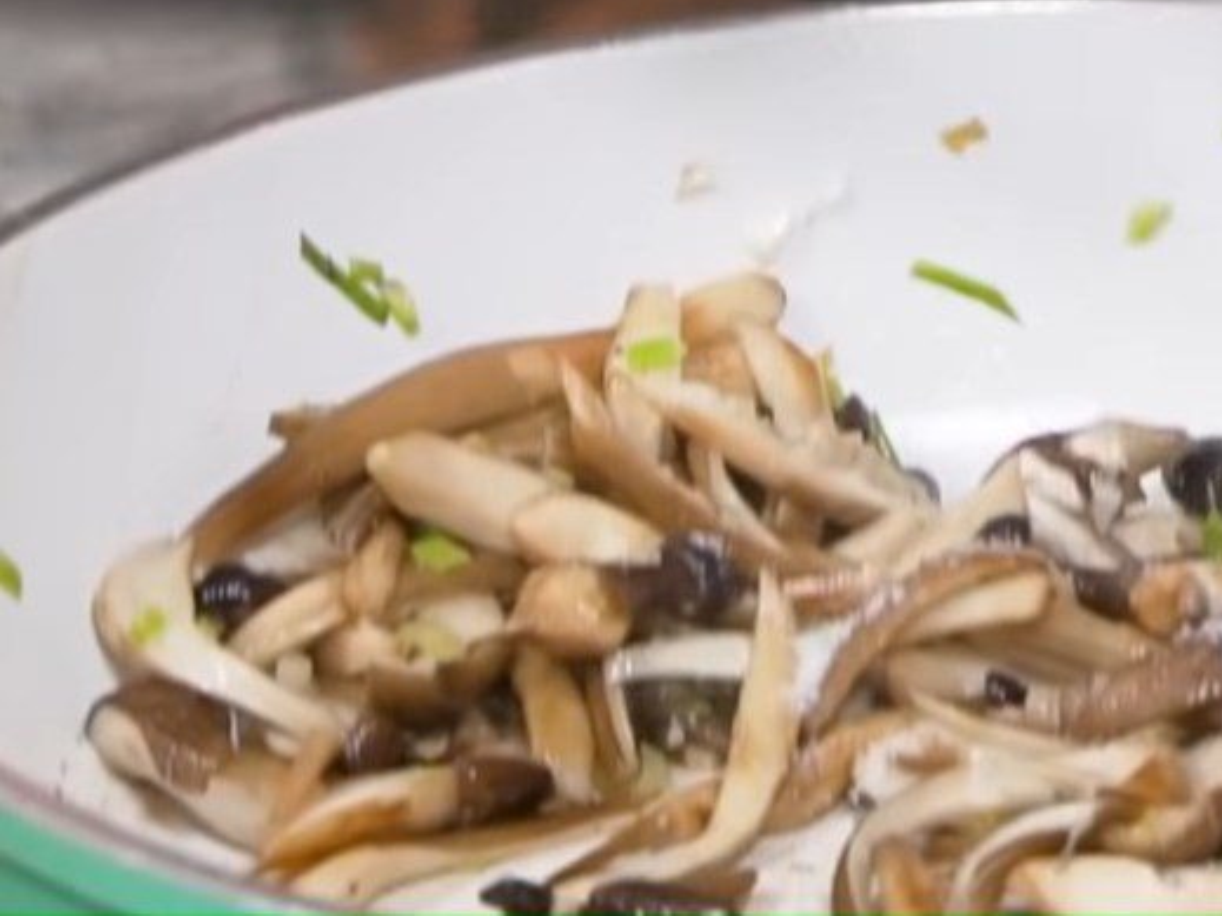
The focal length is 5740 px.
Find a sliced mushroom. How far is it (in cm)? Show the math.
Position in the image: (387, 417)
Edge pixels: (189, 535), (603, 328)
Apparent span = sqrt((603 - 189)^2 + (535 - 328)^2) = 463 px
Physical span: about 6.5 cm
Depth = focal length * physical span / apparent span = 5740 * 6.5 / 463 = 80.6 cm
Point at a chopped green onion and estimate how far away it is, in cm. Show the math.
Position in the image: (366, 288)
Edge pixels: (302, 246), (417, 323)
Apparent span = sqrt((417 - 302)^2 + (323 - 246)^2) = 138 px
Physical span: about 2.0 cm
Depth = focal length * physical span / apparent span = 5740 * 2.0 / 138 = 83.2 cm
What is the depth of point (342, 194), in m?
0.82
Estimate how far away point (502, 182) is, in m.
0.84
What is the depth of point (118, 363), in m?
0.79
